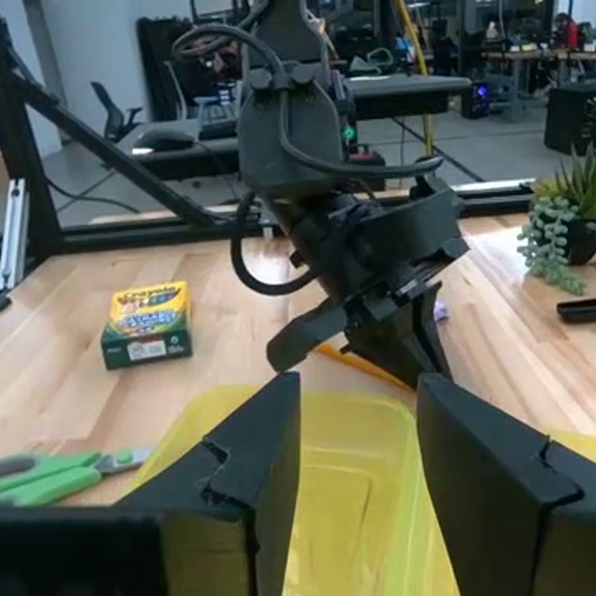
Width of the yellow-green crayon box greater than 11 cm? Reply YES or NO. NO.
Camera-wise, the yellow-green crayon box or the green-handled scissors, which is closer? The green-handled scissors.
